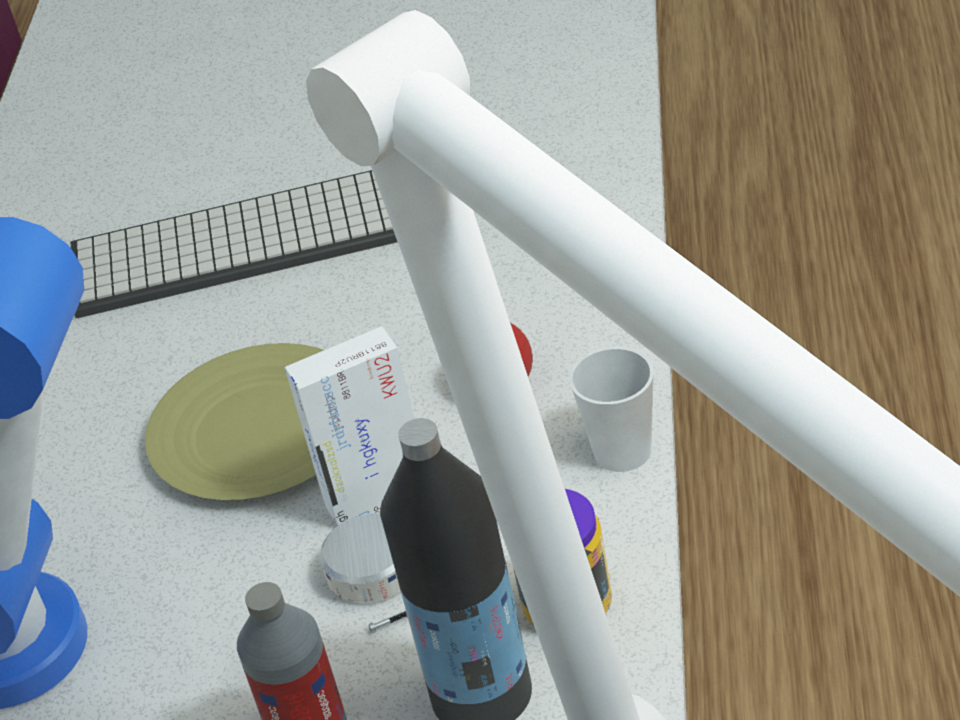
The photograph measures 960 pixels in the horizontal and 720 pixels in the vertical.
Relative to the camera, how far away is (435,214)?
1.220 meters

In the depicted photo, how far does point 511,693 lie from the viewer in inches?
65.65

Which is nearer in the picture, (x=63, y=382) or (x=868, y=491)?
(x=868, y=491)

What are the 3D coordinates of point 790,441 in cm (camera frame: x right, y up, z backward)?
(15.9, -4.2, -102.6)

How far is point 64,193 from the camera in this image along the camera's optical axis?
7.794 feet

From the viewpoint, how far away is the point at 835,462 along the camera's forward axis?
1.009 m

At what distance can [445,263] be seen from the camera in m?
1.238

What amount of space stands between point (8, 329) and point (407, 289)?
0.714m

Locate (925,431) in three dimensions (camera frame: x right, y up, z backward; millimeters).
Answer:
(622, -100, -2805)

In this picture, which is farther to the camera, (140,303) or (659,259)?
(140,303)

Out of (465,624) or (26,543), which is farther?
(26,543)

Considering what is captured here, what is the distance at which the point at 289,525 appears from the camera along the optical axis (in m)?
1.903

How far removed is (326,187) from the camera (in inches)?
89.48

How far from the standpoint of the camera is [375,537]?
1824mm

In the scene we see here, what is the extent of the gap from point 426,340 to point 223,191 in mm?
393

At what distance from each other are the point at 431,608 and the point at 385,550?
23.3cm

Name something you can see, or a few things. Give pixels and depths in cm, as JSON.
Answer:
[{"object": "bolt", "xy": [386, 621], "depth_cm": 178.4}, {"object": "can", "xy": [359, 561], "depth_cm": 180.5}]

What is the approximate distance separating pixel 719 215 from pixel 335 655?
162.8cm
